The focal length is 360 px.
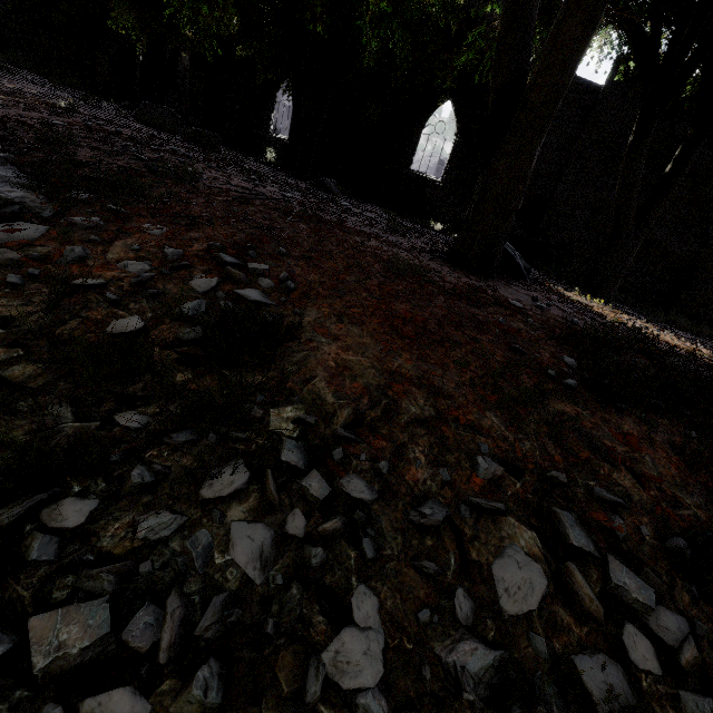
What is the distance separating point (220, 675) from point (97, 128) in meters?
6.45

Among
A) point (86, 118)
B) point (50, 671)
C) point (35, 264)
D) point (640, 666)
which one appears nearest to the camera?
point (50, 671)

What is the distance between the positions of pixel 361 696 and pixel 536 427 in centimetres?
141

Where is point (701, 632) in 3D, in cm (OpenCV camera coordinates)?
(118, 94, 122)

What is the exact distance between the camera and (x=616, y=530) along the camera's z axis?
4.73 ft

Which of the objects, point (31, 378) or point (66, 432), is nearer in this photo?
point (66, 432)

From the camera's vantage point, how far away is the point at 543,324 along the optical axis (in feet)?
9.70

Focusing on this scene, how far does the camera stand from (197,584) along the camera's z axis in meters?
1.01

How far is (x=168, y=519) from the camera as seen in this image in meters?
1.10

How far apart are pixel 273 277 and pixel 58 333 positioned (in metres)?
1.22

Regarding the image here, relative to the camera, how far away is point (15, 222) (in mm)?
2289

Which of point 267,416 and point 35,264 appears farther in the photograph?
point 35,264

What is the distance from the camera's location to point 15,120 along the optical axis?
4.00 m

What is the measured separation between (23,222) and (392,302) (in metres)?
2.41

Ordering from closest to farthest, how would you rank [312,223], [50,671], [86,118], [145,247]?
[50,671] < [145,247] < [312,223] < [86,118]

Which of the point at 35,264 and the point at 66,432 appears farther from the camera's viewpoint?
the point at 35,264

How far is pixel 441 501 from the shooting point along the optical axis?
1384 mm

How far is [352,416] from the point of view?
1.62 meters

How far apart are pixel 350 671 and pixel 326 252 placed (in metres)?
2.70

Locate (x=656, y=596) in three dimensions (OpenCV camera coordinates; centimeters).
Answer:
(109, 87, 130)

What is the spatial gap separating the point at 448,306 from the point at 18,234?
9.27 feet

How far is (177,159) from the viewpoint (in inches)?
177

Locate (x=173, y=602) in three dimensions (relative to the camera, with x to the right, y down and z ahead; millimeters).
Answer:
(-482, 646, 938)
